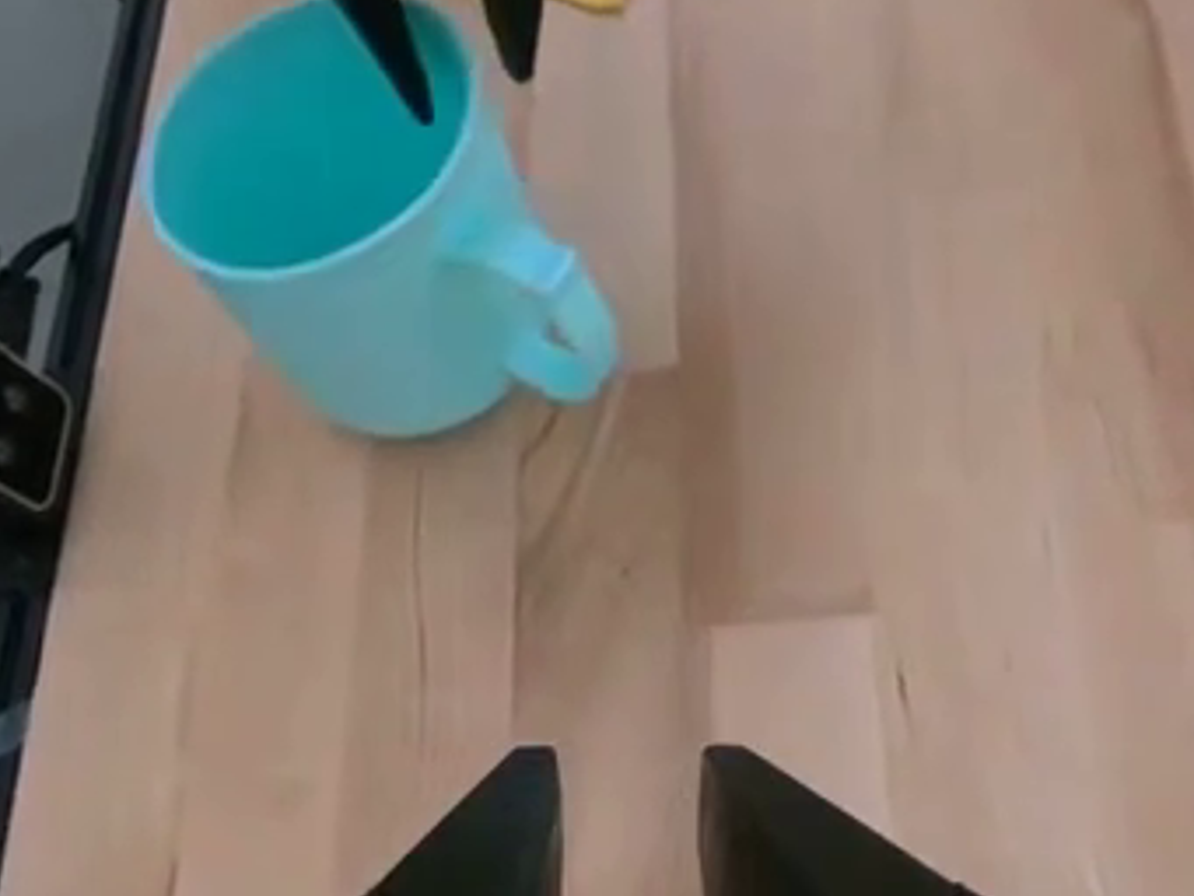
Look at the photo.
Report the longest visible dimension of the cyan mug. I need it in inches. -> I'd guess 4.4 inches.
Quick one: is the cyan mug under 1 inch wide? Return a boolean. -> False
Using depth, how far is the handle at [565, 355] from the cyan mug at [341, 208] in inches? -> I'd say 3.1 inches.
